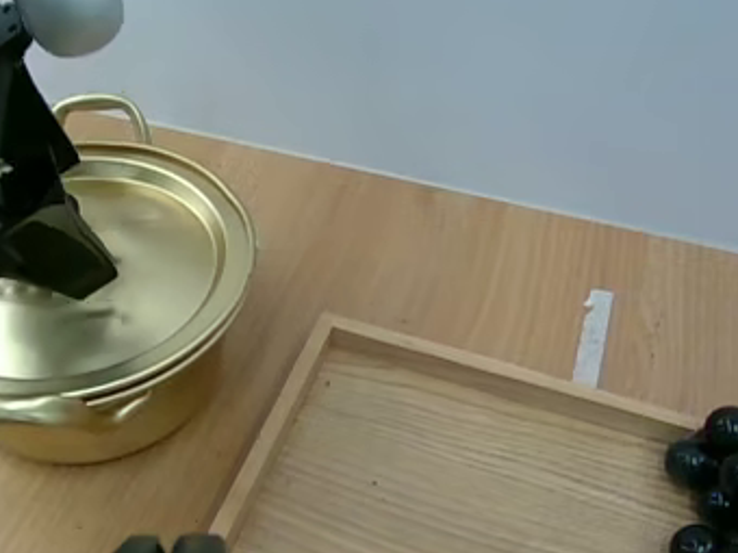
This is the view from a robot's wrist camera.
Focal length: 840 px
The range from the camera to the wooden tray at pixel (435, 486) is 14 inches.
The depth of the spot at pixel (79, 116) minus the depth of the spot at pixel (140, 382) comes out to 10 inches.
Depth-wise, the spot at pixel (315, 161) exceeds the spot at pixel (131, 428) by 8 inches.
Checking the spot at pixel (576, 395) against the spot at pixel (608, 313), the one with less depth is the spot at pixel (576, 395).
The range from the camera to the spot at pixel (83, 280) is 13 inches.
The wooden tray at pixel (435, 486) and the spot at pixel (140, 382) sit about 5 inches from each other.
